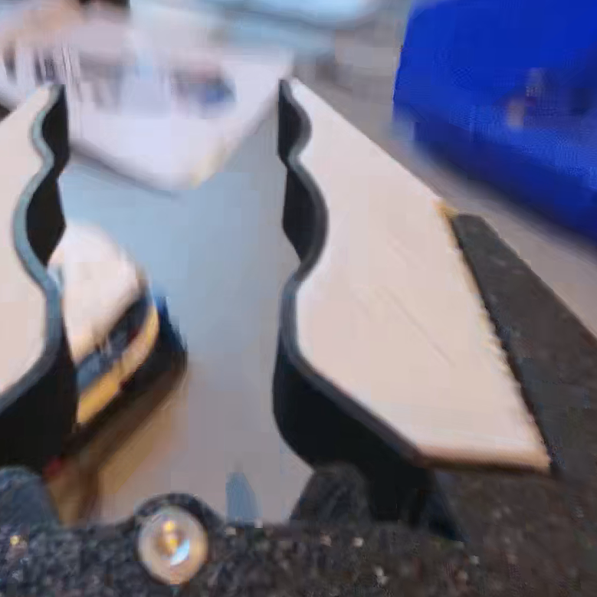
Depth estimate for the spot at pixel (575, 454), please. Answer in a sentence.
From where the picture was taken, the spot at pixel (575, 454) is about 7.5 cm away.
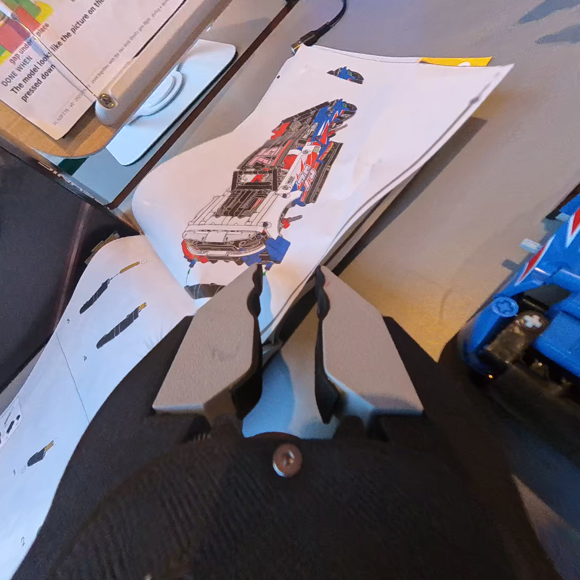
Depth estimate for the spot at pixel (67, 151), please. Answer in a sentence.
From where the picture was taken, the spot at pixel (67, 151) is about 23.5 cm away.
